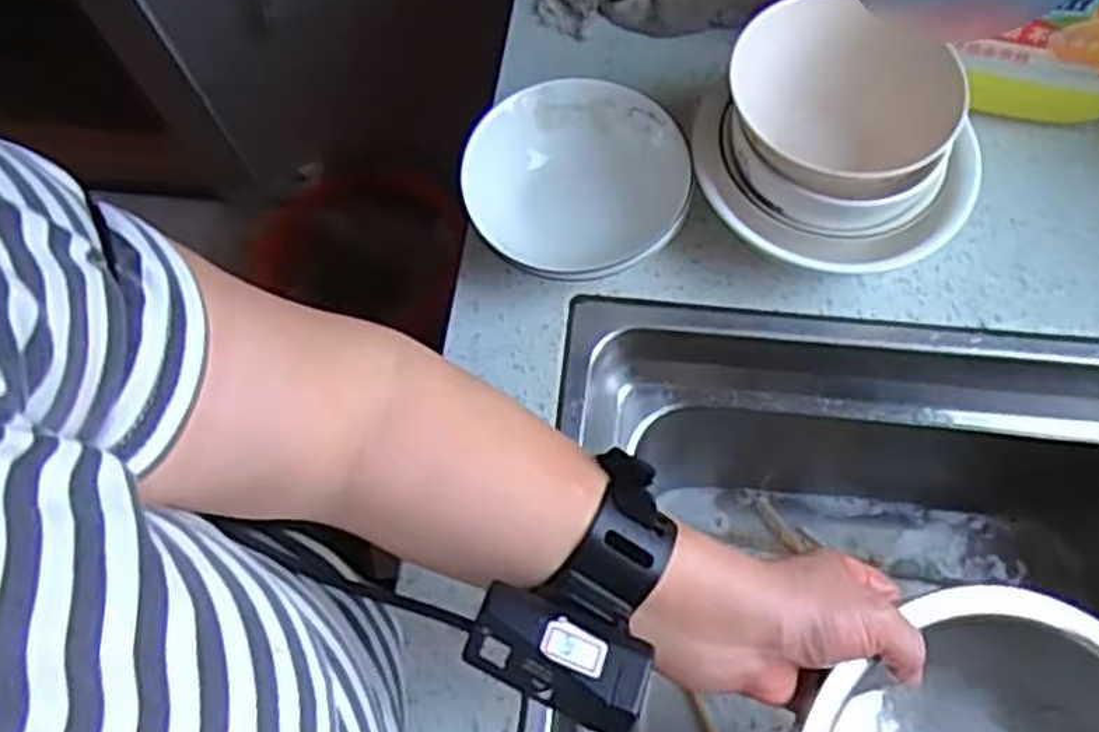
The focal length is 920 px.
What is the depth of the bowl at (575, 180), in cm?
57.8
